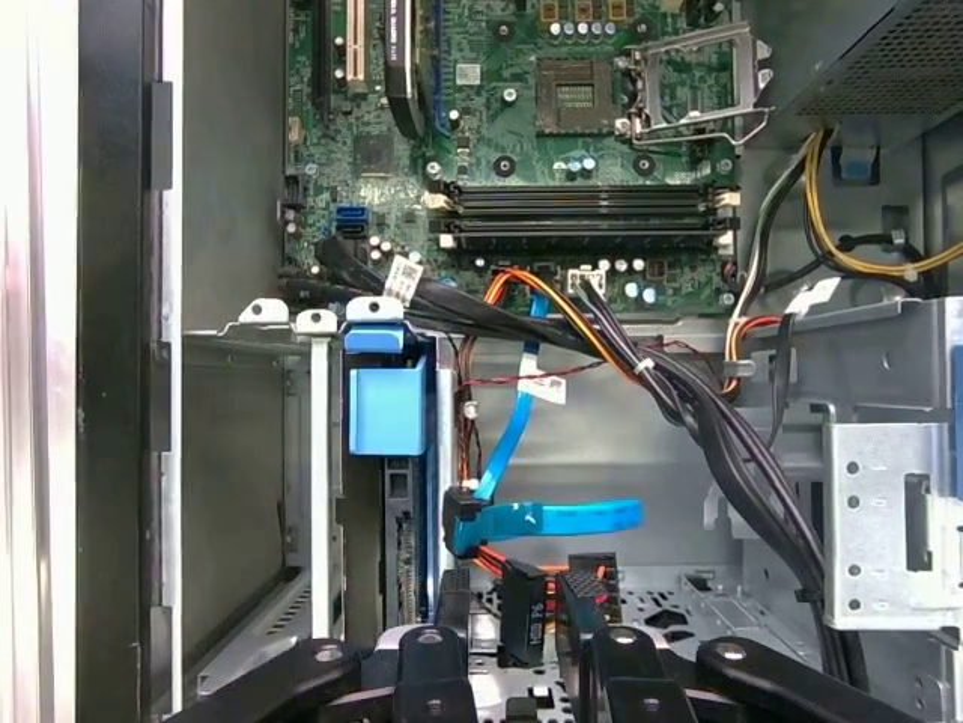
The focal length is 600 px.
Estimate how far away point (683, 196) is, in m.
0.31
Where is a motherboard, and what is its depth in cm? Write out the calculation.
Position in the image: (459, 128)
Endpoints: (288, 158), (738, 158)
Size in the image = 738 - 288 = 450 px
Real size ≈ 24.3 cm
Distance = focal length × real size / size in the image = 600 × 24.3 / 450 = 32.4 cm
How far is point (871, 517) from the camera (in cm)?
17.3
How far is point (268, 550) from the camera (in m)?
0.30
